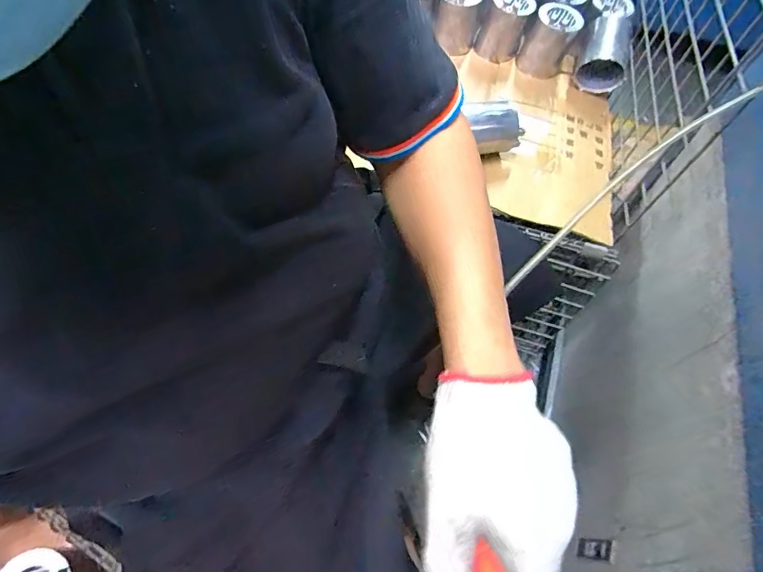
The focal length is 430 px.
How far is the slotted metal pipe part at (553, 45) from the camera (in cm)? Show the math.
Edges: (568, 5), (532, 77)
Actual size ≈ 16.6 cm
Size in the image = √((568 − 532)² + (77 − 5)²) = 80 px
Depth = focal length × actual size ÷ size in the image = 430 × 16.6 ÷ 80 = 89.2 cm
